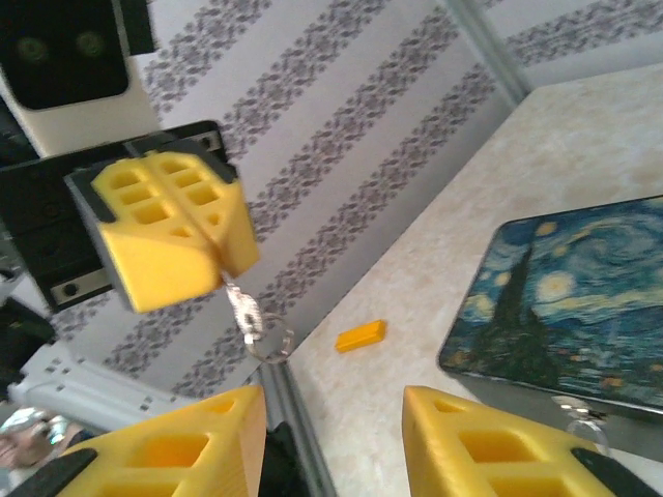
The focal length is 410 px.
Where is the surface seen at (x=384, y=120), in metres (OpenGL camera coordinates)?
(0.102, 0.253, -0.780)

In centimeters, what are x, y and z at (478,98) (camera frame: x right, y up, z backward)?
(29.7, 31.2, -82.1)

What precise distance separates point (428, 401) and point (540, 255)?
33.0 cm

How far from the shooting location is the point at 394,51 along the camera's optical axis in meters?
0.75

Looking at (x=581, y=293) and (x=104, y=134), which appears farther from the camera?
(x=581, y=293)

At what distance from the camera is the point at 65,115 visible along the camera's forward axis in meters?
0.16

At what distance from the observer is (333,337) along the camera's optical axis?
0.69 m

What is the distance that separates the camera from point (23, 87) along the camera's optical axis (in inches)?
5.64

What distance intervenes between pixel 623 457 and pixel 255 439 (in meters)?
0.33

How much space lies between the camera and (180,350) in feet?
2.52

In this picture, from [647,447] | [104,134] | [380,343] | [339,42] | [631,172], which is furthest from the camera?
[339,42]

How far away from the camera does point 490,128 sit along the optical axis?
0.84 metres

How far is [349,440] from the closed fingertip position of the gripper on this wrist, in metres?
0.45

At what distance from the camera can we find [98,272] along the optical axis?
0.604 ft

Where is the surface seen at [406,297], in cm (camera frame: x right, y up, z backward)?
(11.4, -6.8, -62.1)

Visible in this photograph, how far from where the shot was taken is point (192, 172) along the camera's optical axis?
154mm

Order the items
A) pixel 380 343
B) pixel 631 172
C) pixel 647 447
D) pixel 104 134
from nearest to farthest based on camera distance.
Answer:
pixel 104 134 < pixel 647 447 < pixel 631 172 < pixel 380 343

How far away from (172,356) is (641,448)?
0.71 m

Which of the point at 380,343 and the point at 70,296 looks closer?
the point at 70,296

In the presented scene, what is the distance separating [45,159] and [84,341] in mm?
678

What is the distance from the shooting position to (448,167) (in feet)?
2.75

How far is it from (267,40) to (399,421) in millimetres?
626

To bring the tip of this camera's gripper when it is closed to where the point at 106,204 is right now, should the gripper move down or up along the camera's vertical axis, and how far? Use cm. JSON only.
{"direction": "up", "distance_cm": 5.1}

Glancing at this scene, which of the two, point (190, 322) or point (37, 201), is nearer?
point (37, 201)

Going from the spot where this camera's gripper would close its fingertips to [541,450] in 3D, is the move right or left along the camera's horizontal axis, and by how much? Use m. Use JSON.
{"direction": "right", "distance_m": 0.032}

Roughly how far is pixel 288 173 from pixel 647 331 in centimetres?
60.3

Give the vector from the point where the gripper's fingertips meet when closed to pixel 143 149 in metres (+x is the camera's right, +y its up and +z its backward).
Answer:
(-0.077, 0.077, -0.070)
